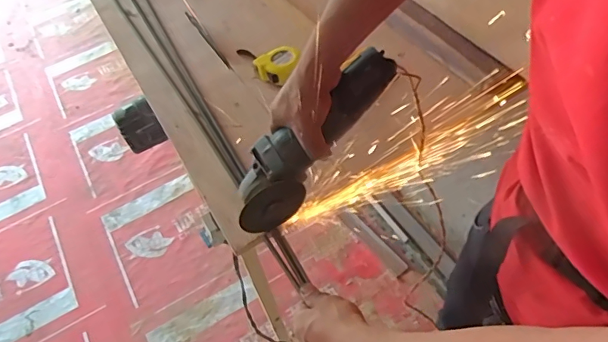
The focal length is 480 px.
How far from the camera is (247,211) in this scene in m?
0.585

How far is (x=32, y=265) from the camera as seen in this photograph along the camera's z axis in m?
1.569

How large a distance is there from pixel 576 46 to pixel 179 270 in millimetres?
1456

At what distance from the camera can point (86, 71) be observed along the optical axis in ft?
7.506

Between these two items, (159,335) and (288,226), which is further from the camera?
(159,335)

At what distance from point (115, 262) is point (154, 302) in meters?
0.214

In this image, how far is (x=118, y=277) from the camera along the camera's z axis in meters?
1.539

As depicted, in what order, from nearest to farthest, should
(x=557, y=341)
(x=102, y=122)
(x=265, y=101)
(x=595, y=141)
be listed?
(x=595, y=141) < (x=557, y=341) < (x=265, y=101) < (x=102, y=122)

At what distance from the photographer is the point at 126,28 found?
991mm

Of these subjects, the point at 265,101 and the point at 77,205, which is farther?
the point at 77,205

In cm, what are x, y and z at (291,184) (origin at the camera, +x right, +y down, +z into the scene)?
(-1.6, 1.7, 60.2)

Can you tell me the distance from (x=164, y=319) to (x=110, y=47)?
5.130ft

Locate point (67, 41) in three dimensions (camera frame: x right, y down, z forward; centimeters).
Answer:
(-122.4, -67.1, 246.5)

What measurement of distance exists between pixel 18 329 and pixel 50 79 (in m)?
1.260

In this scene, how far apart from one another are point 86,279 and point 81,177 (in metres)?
0.460

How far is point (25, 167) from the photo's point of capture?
1.845 m

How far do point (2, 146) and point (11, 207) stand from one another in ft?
1.026

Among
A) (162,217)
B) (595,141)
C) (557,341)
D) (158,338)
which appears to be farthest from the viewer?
(162,217)

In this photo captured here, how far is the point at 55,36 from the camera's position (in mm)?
2480

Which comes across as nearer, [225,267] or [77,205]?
[225,267]

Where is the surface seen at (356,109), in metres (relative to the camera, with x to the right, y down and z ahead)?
(0.064, -0.075, 0.582)

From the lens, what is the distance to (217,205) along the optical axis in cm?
67.3

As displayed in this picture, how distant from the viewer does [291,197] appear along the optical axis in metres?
0.621
